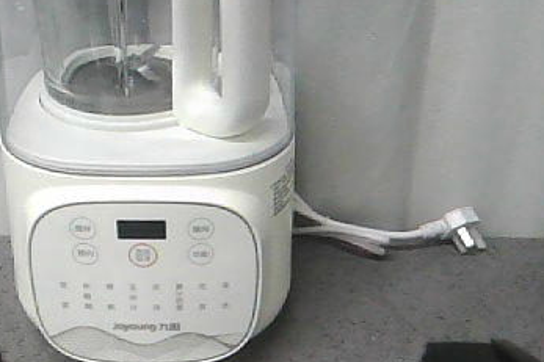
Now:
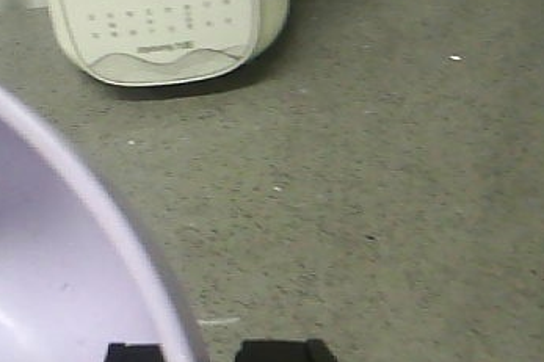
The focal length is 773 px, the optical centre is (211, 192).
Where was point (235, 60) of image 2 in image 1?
[228, 348]
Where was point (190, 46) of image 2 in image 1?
[176, 328]
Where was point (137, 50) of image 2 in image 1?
[112, 326]
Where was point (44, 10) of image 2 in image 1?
[7, 243]
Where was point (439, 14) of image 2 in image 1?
[455, 307]
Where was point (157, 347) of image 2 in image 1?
out of view
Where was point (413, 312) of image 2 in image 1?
out of view
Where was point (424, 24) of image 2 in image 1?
[438, 317]
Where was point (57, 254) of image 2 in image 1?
out of view
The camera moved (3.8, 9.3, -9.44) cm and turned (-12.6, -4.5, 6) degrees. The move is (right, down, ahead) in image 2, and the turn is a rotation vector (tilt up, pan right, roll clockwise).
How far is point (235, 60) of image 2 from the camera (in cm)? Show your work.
Match in image 1: (228, 348)
Lens distortion: small
Without the rotation = (228, 348) rotated by (12.6, 4.5, -6) degrees = (295, 171)
Parallax in y = 171 − 60 = 111 px
Pixels from centre = 171 − 192 = -21 px
Depth = (focal length × move down − pixels from centre × move ahead) ÷ parallax = (773 × 9.3 − (-21) × (-9.44)) ÷ 111 = (7188.9 − 198.24) ÷ 111 = 6990.66 ÷ 111 = 63.0 cm
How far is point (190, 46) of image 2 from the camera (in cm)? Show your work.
Match in image 1: (176, 328)
Lens distortion: small
Without the rotation = (176, 328) rotated by (12.6, 4.5, -6) degrees = (242, 157)
Parallax in y = 157 − 46 = 111 px
Pixels from centre = 157 − 192 = -35 px
Depth = (focal length × move down − pixels from centre × move ahead) ÷ parallax = (773 × 9.3 − (-35) × (-9.44)) ÷ 111 = (7188.9 − 330.4) ÷ 111 = 6858.5 ÷ 111 = 61.8 cm
